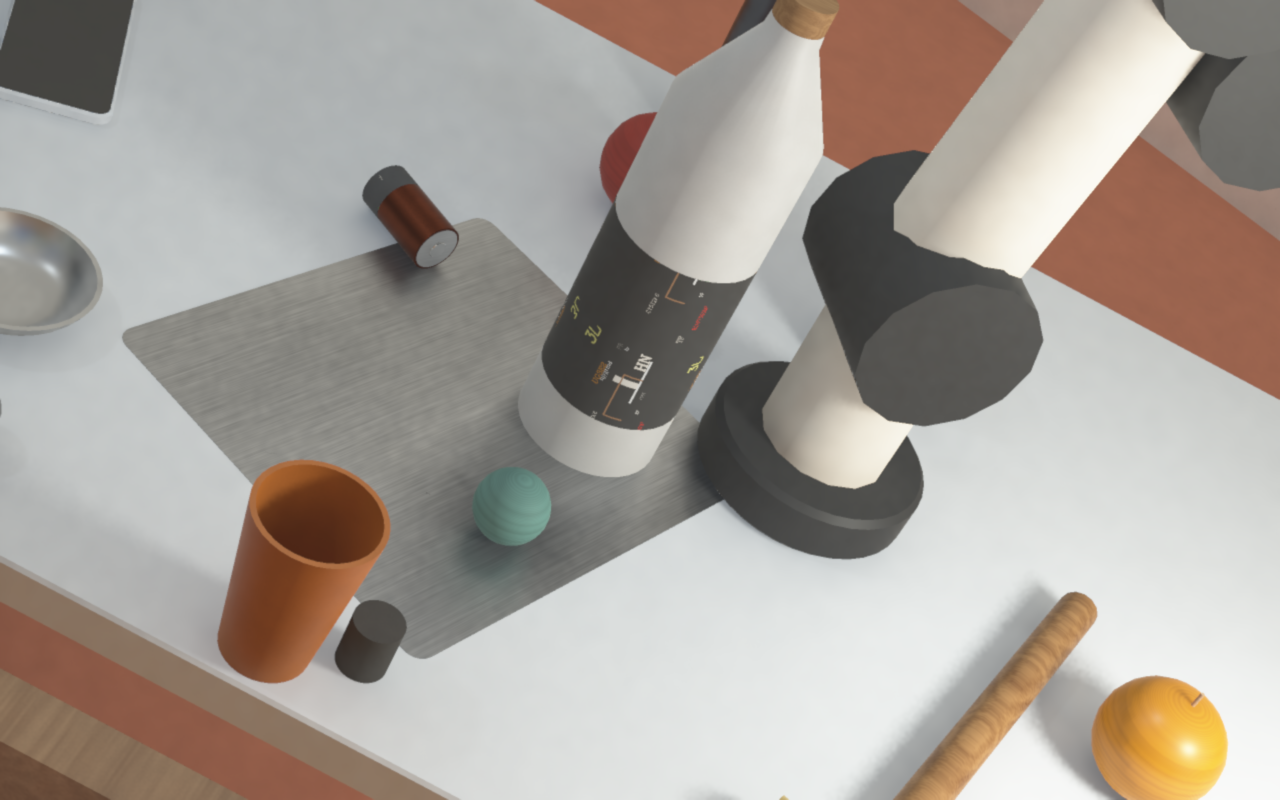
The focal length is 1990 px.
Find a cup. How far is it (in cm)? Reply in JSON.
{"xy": [287, 586], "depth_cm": 90.1}
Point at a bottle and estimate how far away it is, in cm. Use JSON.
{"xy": [681, 244], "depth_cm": 104.9}
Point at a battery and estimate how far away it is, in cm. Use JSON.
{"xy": [410, 216], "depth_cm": 121.9}
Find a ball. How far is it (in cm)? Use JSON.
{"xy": [511, 506], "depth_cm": 105.8}
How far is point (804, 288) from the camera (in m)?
1.39
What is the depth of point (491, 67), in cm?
143.2
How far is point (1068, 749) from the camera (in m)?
1.15
